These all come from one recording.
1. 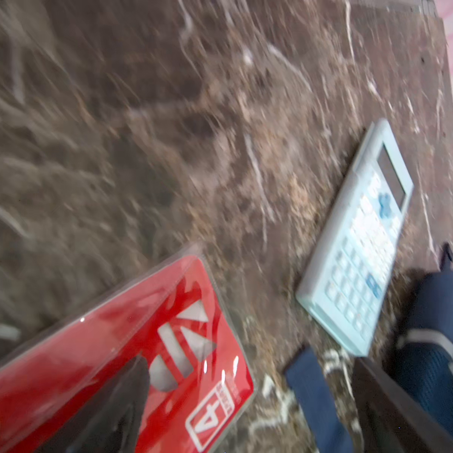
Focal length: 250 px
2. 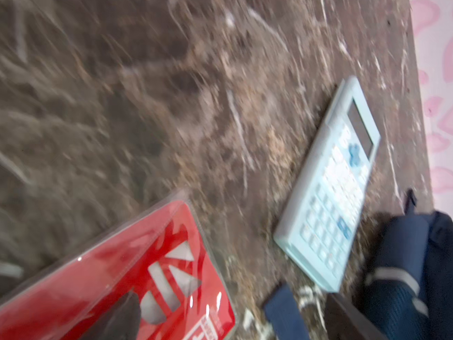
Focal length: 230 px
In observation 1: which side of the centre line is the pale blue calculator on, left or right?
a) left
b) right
b
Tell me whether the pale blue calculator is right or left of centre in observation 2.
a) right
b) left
a
